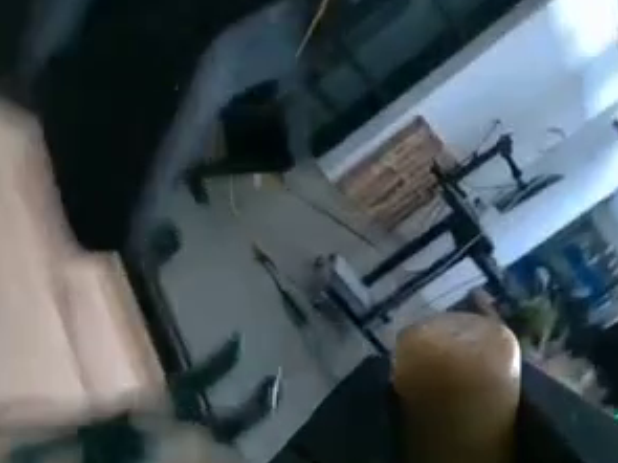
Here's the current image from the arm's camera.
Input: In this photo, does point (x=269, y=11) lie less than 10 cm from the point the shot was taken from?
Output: no
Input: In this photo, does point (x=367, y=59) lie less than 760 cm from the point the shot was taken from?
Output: yes
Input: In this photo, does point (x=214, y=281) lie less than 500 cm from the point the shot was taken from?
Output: yes
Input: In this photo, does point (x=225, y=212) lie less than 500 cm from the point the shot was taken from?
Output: yes
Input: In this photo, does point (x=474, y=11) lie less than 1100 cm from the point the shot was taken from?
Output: yes
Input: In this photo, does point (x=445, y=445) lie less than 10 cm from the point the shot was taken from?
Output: yes
